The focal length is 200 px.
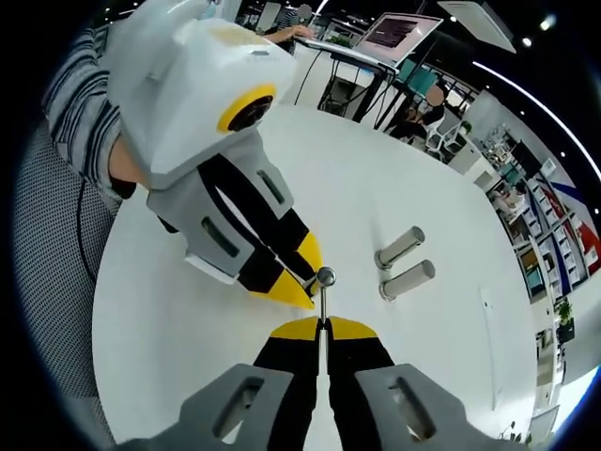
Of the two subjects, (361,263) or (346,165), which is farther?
(346,165)

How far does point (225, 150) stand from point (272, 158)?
16.5 cm

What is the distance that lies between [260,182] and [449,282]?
30.4 cm

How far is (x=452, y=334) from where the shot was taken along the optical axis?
0.202 meters

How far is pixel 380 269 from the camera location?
0.719 feet

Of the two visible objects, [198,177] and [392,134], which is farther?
[392,134]

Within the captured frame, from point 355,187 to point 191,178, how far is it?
0.780 feet

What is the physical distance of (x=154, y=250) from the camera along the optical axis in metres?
0.141

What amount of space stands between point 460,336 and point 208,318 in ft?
1.070

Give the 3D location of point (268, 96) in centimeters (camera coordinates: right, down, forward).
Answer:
(-1.7, -5.1, 6.2)

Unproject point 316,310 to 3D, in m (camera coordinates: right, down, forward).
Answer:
(0.004, 0.073, 0.170)

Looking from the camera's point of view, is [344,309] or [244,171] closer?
[244,171]

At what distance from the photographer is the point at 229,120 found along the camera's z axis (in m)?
0.060

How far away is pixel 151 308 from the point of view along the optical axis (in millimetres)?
115

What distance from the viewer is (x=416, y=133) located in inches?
71.90

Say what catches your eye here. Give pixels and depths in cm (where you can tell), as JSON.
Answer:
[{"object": "thin cotter pin", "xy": [324, 304]}, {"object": "metal pin", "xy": [326, 276], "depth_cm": 12.1}, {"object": "monitor", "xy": [403, 32]}, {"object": "striped sleeve", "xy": [80, 85]}, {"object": "white table", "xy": [413, 160], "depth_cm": 44.8}]

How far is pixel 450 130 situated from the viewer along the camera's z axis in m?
1.745

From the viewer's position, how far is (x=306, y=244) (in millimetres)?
139
